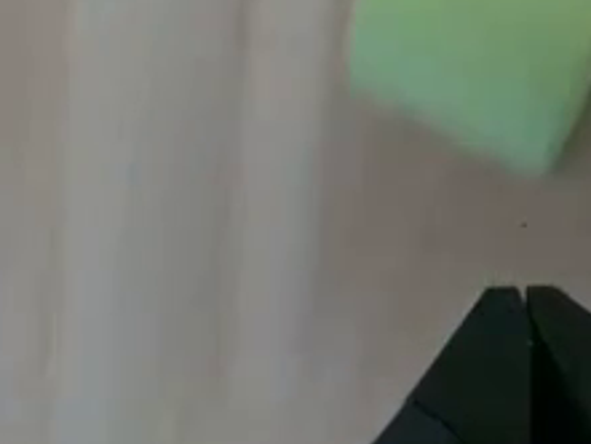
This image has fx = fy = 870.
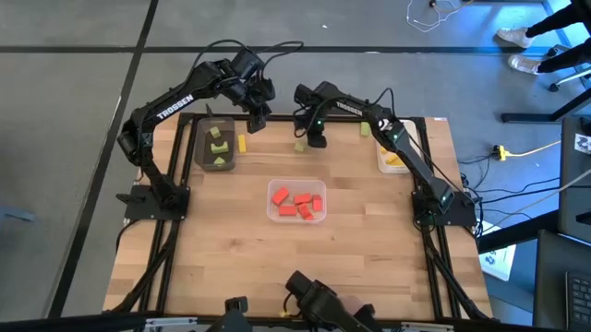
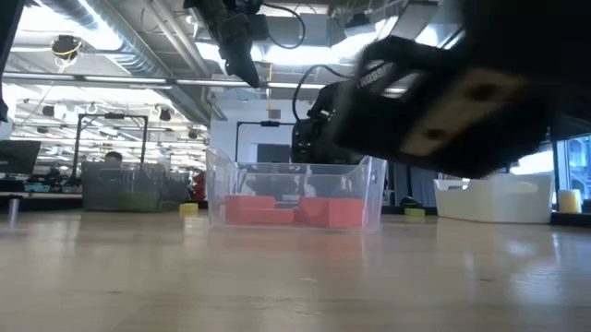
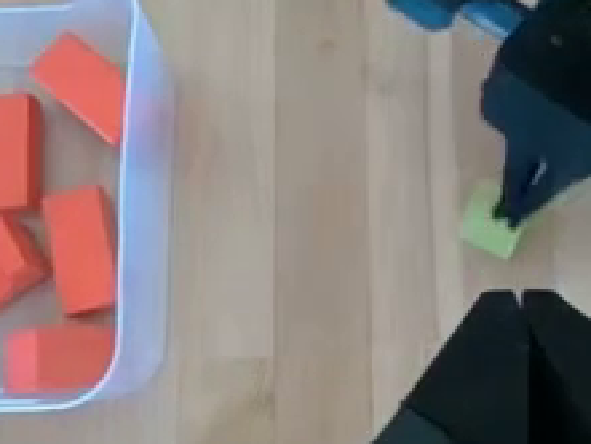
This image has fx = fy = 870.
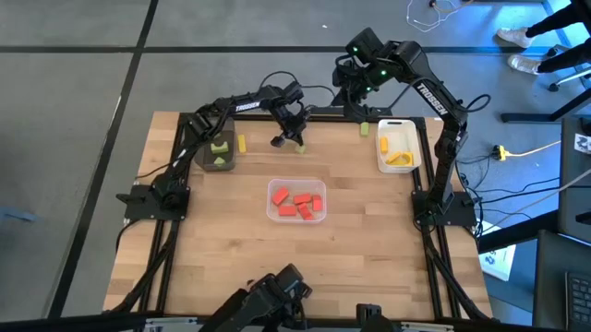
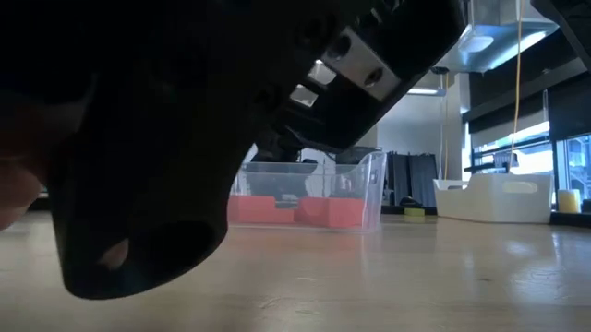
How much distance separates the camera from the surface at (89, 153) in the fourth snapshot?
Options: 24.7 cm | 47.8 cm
47.8 cm
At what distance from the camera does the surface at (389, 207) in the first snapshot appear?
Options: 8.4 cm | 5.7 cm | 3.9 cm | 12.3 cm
12.3 cm
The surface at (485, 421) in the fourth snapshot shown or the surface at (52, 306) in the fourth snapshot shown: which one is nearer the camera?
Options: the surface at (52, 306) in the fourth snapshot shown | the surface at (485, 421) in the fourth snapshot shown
the surface at (485, 421) in the fourth snapshot shown
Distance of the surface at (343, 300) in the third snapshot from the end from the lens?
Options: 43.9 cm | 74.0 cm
43.9 cm
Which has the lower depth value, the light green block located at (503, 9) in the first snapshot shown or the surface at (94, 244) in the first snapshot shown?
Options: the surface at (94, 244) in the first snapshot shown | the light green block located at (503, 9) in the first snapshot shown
the light green block located at (503, 9) in the first snapshot shown
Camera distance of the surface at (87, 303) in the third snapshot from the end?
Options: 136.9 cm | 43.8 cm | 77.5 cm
43.8 cm
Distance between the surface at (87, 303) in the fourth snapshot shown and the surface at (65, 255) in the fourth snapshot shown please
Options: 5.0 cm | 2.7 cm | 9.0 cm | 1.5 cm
2.7 cm
